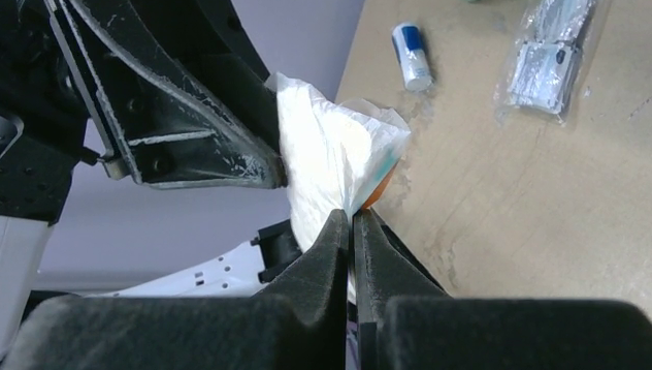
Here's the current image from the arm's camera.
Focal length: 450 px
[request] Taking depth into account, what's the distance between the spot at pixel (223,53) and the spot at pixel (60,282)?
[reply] Looks like 67.9 centimetres.
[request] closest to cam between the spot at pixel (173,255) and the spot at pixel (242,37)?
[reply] The spot at pixel (242,37), it seems.
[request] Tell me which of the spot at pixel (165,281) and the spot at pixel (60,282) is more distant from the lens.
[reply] The spot at pixel (60,282) lies farther out.
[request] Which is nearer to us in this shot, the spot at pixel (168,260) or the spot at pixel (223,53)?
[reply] The spot at pixel (223,53) is in front.
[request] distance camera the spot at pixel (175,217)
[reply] Approximately 74.9 centimetres.
